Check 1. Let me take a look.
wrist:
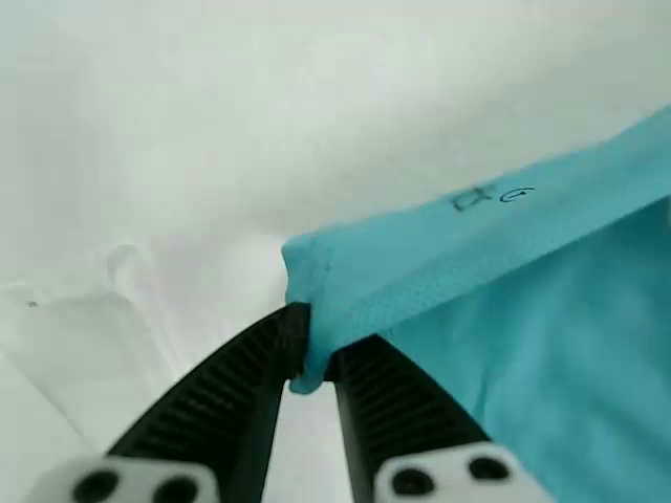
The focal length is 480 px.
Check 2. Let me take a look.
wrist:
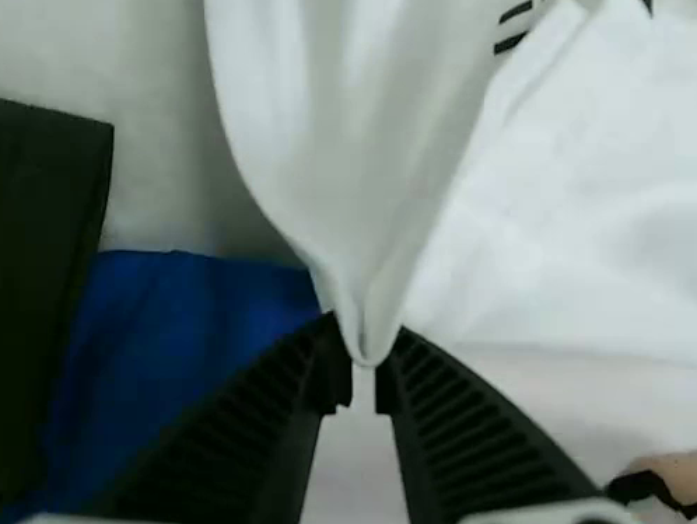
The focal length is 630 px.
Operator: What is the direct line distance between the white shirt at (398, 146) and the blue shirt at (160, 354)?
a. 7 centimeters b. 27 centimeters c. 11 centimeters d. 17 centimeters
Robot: a.
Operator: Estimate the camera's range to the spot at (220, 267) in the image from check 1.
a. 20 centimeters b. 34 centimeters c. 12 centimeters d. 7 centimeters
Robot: a.
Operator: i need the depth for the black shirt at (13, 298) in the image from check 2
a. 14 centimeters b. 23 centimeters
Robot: a.
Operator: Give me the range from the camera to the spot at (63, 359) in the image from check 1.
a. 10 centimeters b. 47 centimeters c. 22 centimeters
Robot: c.
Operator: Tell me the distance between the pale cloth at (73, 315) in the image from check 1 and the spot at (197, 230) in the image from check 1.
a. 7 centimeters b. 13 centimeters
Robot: a.
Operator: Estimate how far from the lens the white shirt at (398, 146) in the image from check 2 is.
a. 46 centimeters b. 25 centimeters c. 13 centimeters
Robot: c.
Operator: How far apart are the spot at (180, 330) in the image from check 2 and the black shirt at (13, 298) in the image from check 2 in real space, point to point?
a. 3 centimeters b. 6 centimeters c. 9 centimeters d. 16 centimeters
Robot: a.
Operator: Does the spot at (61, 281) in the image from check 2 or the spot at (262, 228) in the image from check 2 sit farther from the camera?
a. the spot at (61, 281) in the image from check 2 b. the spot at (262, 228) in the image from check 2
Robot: b.
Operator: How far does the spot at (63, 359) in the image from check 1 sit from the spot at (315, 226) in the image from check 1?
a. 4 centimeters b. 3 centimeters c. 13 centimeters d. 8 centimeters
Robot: c.
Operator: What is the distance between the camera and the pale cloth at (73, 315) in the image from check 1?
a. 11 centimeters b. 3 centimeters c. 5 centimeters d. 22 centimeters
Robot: d.
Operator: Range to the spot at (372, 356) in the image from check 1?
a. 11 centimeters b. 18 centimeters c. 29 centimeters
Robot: a.
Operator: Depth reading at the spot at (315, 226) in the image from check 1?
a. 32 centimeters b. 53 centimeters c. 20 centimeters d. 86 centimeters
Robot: c.
